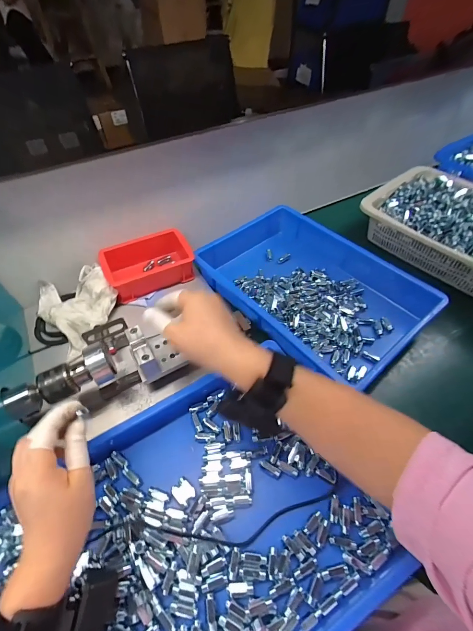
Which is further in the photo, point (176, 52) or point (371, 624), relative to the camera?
point (176, 52)

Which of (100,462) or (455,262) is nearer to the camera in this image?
(100,462)

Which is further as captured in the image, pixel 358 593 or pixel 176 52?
pixel 176 52

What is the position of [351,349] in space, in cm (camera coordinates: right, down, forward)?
(18.2, 5.3, 47.7)

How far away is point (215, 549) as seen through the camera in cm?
32.8

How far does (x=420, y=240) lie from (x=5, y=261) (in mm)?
696

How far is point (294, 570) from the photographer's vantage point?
317 mm

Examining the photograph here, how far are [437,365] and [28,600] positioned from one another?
560 millimetres

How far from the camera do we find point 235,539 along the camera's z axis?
0.34 m

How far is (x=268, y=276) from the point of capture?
584 millimetres

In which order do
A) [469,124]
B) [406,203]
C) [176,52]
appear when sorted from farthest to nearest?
[176,52], [469,124], [406,203]

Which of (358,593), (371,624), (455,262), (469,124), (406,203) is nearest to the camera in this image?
(358,593)

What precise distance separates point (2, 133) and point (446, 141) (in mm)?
1956

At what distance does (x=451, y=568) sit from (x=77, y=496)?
1.028ft

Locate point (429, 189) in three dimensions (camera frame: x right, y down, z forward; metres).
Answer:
(0.400, -0.261, 0.625)

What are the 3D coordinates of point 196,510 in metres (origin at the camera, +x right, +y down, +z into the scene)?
(-0.046, 0.224, 0.348)

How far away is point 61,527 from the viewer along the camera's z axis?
259 mm

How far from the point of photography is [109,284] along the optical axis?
19.51 inches

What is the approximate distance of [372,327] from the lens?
507 millimetres

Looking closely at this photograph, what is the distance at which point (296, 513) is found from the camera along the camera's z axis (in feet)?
1.14

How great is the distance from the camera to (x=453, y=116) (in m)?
0.68

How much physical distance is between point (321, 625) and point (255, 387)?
231mm

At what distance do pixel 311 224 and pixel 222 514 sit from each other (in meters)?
0.52
